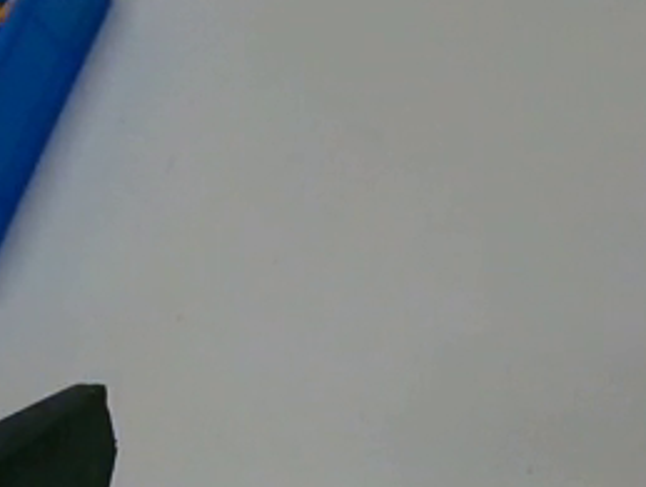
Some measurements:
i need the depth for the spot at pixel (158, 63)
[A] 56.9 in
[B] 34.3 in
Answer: B
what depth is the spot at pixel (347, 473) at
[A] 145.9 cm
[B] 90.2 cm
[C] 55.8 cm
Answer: C
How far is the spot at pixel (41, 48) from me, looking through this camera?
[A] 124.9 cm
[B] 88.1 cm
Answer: B
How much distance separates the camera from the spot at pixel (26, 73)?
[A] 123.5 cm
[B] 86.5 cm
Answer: B
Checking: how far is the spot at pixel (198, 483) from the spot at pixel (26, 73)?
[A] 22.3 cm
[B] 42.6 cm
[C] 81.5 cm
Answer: B
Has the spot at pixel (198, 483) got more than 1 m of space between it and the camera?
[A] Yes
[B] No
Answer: B
